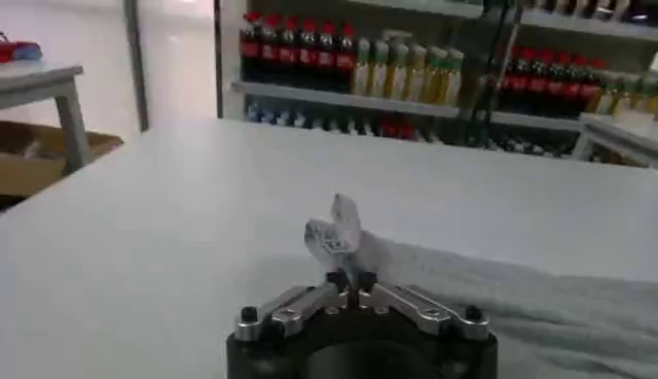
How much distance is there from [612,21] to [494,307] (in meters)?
1.54

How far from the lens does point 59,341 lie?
19.6 centimetres

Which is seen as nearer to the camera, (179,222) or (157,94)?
(179,222)

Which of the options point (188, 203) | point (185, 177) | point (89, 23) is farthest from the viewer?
point (89, 23)

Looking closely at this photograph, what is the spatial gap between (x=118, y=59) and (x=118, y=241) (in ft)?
6.52

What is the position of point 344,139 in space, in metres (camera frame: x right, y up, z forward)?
(0.026, 0.093, 0.585)

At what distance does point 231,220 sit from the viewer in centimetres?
33.0

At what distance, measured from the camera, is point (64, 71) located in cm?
87.1

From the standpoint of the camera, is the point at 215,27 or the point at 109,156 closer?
the point at 109,156

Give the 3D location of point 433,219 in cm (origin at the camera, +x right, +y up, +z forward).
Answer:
(11.5, -2.9, 37.8)

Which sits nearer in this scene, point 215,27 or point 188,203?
point 188,203

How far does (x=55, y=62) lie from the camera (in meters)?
0.92

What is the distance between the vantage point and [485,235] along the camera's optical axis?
1.181ft

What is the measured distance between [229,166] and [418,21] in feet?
4.62

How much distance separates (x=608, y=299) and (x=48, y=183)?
202.9 cm

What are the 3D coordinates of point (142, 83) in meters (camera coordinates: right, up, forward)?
(-1.040, 0.608, 1.868)

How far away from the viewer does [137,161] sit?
16.66 inches

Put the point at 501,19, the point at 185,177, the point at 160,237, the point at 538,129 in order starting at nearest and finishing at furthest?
the point at 160,237, the point at 185,177, the point at 501,19, the point at 538,129

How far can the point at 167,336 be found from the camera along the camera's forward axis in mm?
207

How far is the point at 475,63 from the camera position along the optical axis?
4.058ft

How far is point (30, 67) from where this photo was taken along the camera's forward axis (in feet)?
2.75

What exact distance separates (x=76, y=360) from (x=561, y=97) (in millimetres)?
1644

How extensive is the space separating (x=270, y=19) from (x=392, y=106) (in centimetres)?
57.3
